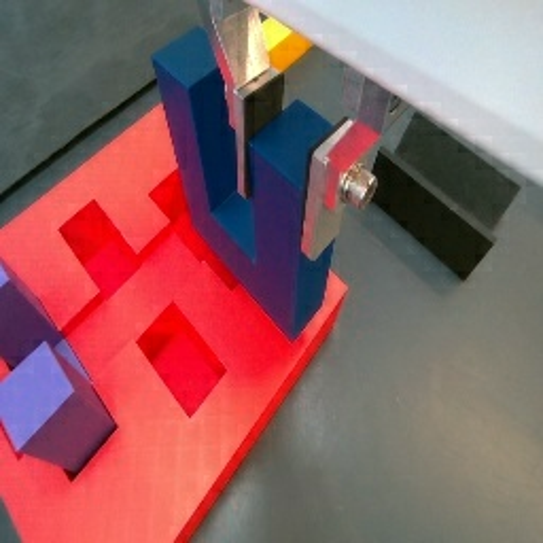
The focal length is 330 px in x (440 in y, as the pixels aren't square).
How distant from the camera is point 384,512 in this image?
244 mm

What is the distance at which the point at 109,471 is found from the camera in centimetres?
20.1

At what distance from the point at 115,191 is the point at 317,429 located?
0.741 feet

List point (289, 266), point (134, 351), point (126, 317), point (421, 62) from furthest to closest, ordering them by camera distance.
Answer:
point (126, 317) → point (134, 351) → point (289, 266) → point (421, 62)

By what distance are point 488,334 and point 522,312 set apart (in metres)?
0.042

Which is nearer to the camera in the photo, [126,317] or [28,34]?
[126,317]

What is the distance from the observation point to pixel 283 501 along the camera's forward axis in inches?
9.63

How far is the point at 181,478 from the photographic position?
0.201 meters

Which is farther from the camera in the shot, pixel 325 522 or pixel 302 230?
pixel 325 522

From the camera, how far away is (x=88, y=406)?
181mm

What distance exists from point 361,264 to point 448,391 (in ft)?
0.370

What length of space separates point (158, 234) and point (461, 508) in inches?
11.11

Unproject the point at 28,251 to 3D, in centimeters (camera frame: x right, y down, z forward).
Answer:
(-18.7, -1.3, 25.9)

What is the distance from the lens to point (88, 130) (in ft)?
1.275

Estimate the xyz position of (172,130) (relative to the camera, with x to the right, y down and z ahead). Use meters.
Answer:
(-0.052, -0.060, 0.186)

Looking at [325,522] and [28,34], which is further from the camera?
[28,34]

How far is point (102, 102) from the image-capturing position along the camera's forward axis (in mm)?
388

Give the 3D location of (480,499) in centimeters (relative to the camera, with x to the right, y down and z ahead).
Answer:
(16.3, 12.8, 24.8)

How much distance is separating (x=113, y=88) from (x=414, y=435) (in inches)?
16.52

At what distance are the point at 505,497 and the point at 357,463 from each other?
11.2cm

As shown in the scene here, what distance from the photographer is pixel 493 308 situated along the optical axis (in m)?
0.312

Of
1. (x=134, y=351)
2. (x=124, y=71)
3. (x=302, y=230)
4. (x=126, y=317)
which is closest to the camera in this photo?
(x=302, y=230)

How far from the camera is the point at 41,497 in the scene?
194 millimetres
